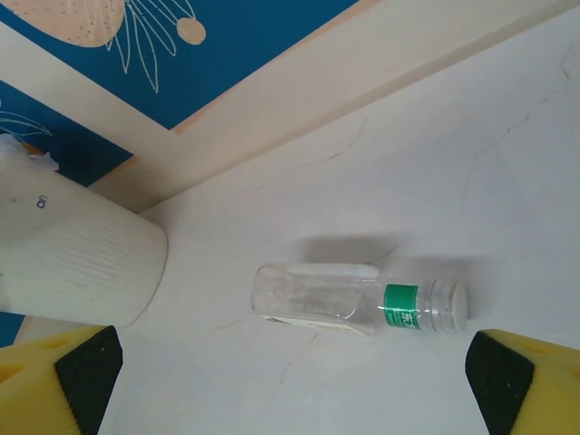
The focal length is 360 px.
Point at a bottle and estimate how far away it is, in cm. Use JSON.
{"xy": [343, 298], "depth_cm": 33.7}
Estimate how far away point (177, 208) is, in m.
0.748
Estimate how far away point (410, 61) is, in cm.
42.5
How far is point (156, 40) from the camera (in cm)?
44.1
